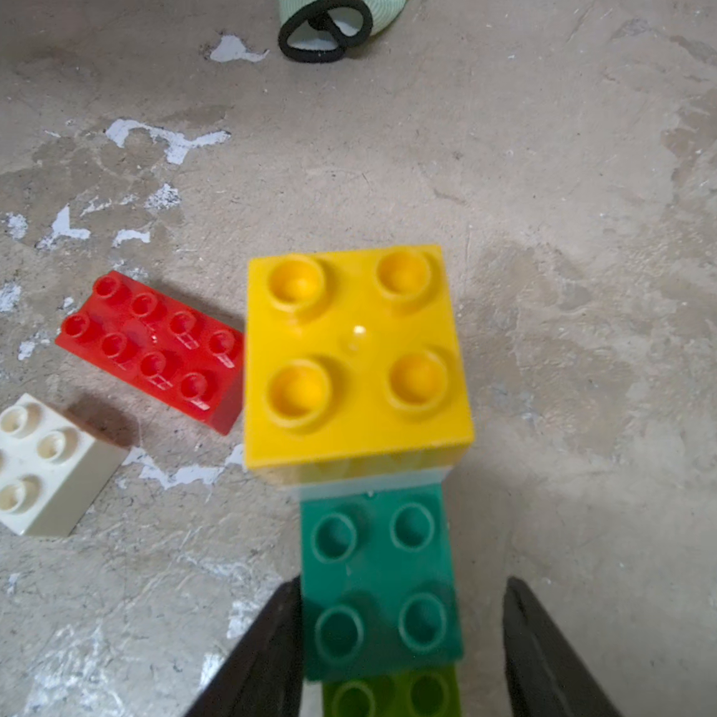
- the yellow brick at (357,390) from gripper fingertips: 6.0 cm
